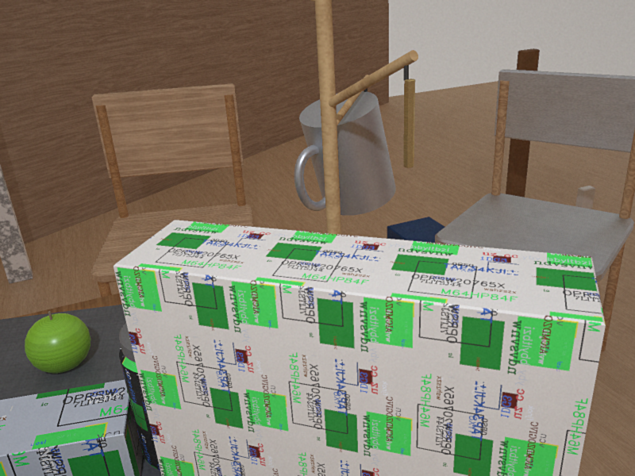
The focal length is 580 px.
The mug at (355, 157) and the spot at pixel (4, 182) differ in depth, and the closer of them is the mug at (355, 157).
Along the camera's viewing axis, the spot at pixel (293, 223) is 2908 mm out.
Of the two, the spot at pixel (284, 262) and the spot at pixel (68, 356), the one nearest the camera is the spot at pixel (284, 262).
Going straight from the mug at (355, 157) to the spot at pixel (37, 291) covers 2199 mm.
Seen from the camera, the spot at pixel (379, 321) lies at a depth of 235 mm.
